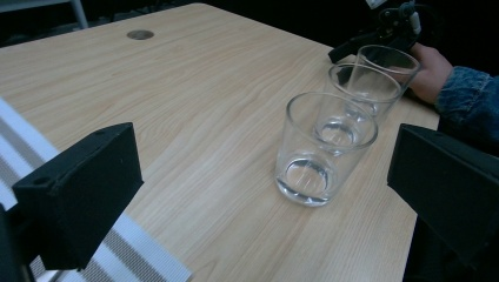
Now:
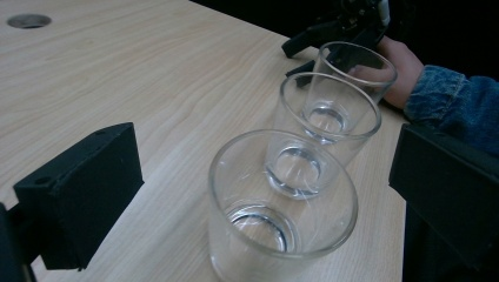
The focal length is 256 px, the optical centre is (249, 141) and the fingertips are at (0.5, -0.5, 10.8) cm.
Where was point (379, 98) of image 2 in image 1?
[406, 86]
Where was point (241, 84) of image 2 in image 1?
[295, 80]
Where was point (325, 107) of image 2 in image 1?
[361, 98]
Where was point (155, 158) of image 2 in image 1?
[231, 126]
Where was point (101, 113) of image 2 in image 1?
[195, 94]
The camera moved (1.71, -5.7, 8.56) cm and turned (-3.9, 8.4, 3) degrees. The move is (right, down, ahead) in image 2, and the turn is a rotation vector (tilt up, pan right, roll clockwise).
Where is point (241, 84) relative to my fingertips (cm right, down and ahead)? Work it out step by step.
In image 1: (295, 80)
Lens distortion: small
Without the rotation = (295, 80) rotated by (3.9, -8.4, -3) degrees = (254, 61)
Parallax in y = 61 - 84 = -23 px
Pixels from centre = 61 - 141 = -80 px
Depth = (focal length × move down - pixels from centre × move ahead) / parallax = (256 × (-5.7) - (-80) × 8.56) / (-23) = (-1459.2 - (-684.8)) / (-23) = -774.4 / (-23) = 33.7 cm
Right of the camera = (x - centre x) × depth / focal length = (241 - 249) × 33.7 / 256 = -1.1 cm
Down from the camera = (y - centre y) × depth / focal length = (84 - 141) × 33.7 / 256 = -7.5 cm
From the fingertips = (right, down, depth) - fingertips = (-1.1, -7.5, 33.7) - (0.5, -0.5, 10.8) = (-1.6, -7.0, 22.9) cm
Is that point where the fingertips would close? no
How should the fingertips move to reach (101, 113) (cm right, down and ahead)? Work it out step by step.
In image 1: (195, 94)
Lens distortion: small
Without the rotation = (195, 94) rotated by (3.9, -8.4, -3) degrees = (150, 77)
Parallax in x = 150 - 101 = 49 px
Pixels from centre = 150 - 249 = -99 px
Depth = (focal length × move right - pixels from centre × move ahead) / parallax = (256 × 1.71 - (-99) × 8.56) / 49 = (437.76 - (-847.44)) / 49 = 1285.2 / 49 = 26.2 cm
Right of the camera = (x - centre x) × depth / focal length = (101 - 249) × 26.2 / 256 = -15.1 cm
Down from the camera = (y - centre y) × depth / focal length = (113 - 141) × 26.2 / 256 = -2.9 cm
From the fingertips = (right, down, depth) - fingertips = (-15.1, -2.9, 26.2) - (0.5, -0.5, 10.8) = (-15.6, -2.4, 15.4) cm
Is that point where the fingertips would close? no
